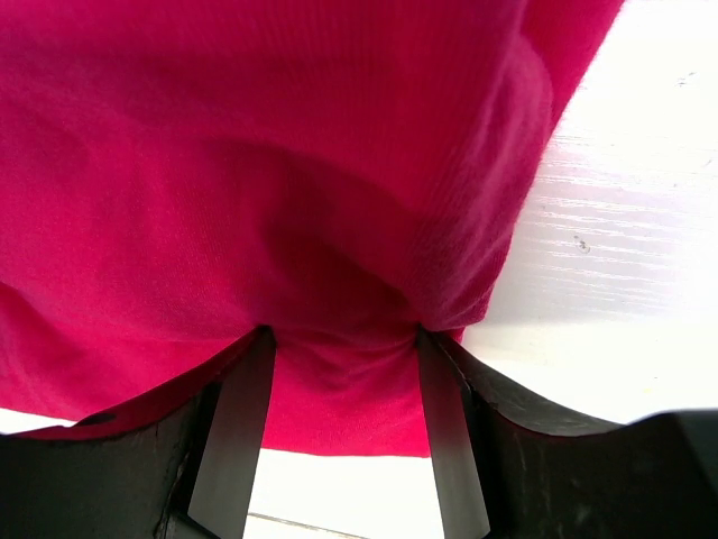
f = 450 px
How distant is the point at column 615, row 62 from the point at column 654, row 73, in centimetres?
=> 0.8
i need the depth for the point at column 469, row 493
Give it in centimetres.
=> 7.8
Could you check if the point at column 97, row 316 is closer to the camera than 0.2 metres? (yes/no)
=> Yes
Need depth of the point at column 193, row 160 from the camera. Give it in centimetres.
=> 10.7
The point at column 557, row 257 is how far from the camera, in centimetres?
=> 12.2
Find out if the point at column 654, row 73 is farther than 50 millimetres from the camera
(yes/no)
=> Yes
